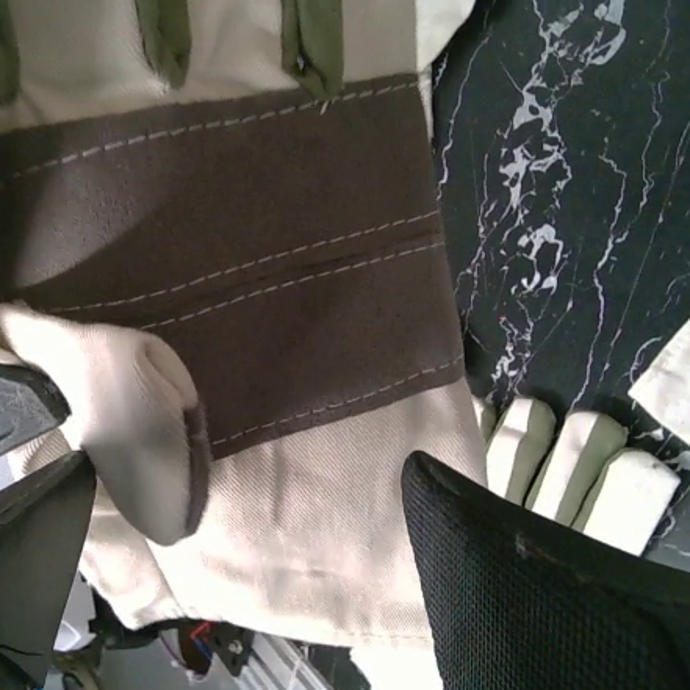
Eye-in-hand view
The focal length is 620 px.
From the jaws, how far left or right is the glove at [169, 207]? Left 1.5 cm.
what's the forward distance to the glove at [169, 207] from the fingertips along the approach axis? 2.3 cm.
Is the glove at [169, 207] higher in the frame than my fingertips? Yes.
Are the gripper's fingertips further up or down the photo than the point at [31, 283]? Down.
